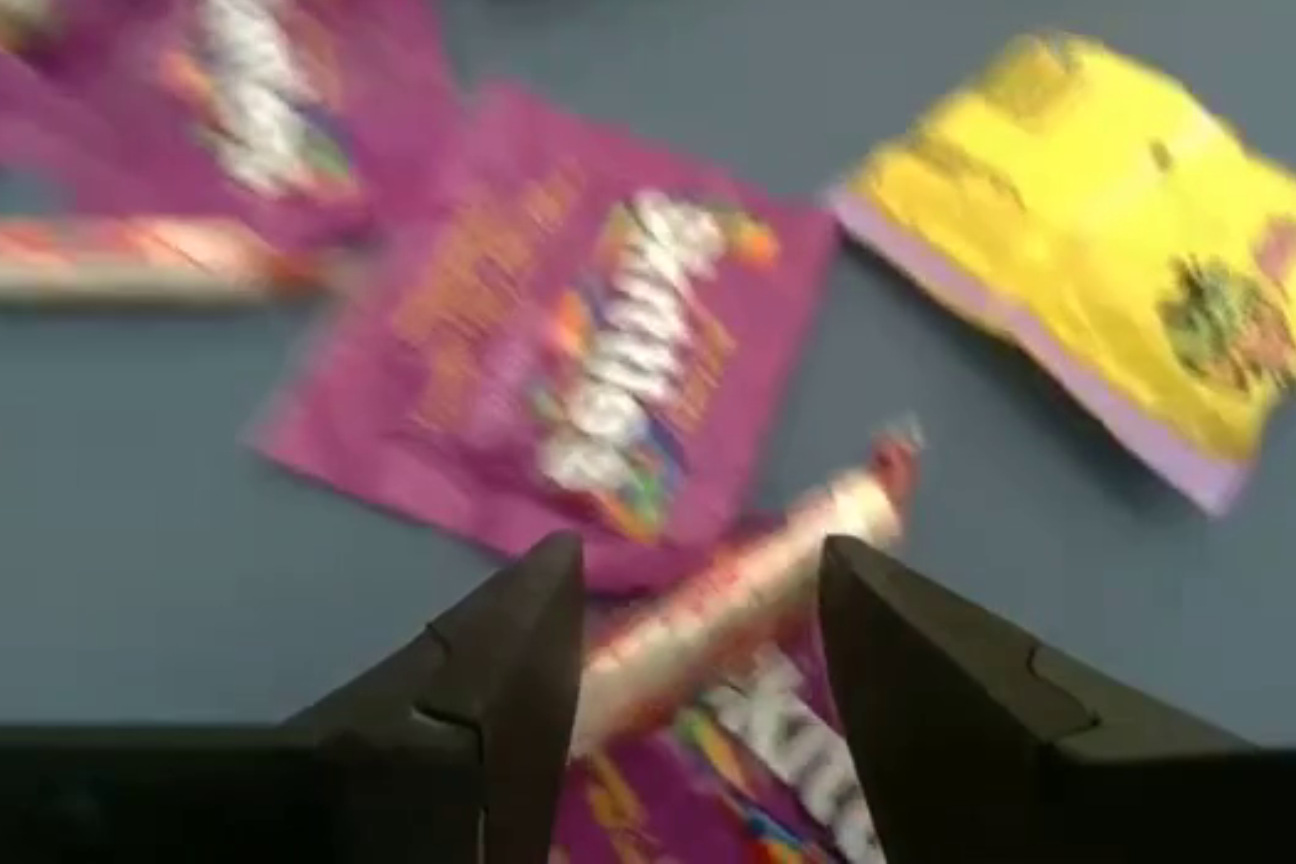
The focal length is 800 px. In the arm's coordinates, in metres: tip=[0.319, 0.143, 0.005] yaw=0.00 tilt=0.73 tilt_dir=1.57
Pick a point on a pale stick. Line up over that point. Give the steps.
Pale stick: pixel (741, 591)
Spot straight below the gripper: (706, 572)
Offset right in the image ~ 0.005 m
Offset up in the image ~ -0.003 m
Image right, in the arm's axes = (cos(yaw), sin(yaw)) = (cos(0.00), sin(0.00)) = (1.000, 0.000)
Image up, in the arm's axes = (-sin(yaw), cos(yaw)) = (0.000, 1.000)
Move = offset right * image right + offset up * image up = 0.005 * (1.000, 0.000) + (-0.003) * (0.000, 1.000) = (0.005, -0.003) m
Goal = tip + move = (0.319, 0.143) + (0.005, -0.003) = (0.324, 0.140) m
Distance to move = sqrt(0.005**2 + (-0.003)**2) = 0.006 m
Lined up before moving (within 0.02 m)? 0.006 < 0.02, so yes
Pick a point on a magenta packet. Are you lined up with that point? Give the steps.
Magenta packet: pixel (569, 369)
Spot straight below the gripper: (706, 572)
Offset right in the image ~ -0.022 m
Offset up in the image ~ 0.035 m
Image right, in the arm's axes = (cos(yaw), sin(yaw)) = (cos(0.00), sin(0.00)) = (1.000, 0.000)
Image up, in the arm's axes = (-sin(yaw), cos(yaw)) = (0.000, 1.000)
Move = offset right * image right + offset up * image up = -0.022 * (1.000, 0.000) + 0.035 * (0.000, 1.000) = (-0.022, 0.035) m
Goal = tip + move = (0.319, 0.143) + (-0.022, 0.035) = (0.297, 0.178) m
Distance to move = sqrt((-0.022)**2 + 0.035**2) = 0.041 m
Lined up (within 0.02 m)? 0.041 >= 0.02, so no
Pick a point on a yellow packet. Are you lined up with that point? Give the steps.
Yellow packet: pixel (1124, 257)
Spot straight below the gripper: (706, 572)
Offset right in the image ~ 0.075 m
Offset up in the image ~ 0.055 m
Image right, in the arm's axes = (cos(yaw), sin(yaw)) = (cos(0.00), sin(0.00)) = (1.000, 0.000)
Image up, in the arm's axes = (-sin(yaw), cos(yaw)) = (0.000, 1.000)
Move = offset right * image right + offset up * image up = 0.075 * (1.000, 0.000) + 0.055 * (0.000, 1.000) = (0.075, 0.055) m
Goal = tip + move = (0.319, 0.143) + (0.075, 0.055) = (0.394, 0.198) m
Distance to move = sqrt(0.075**2 + 0.055**2) = 0.093 m
Lined up (within 0.02 m)? 0.093 >= 0.02, so no
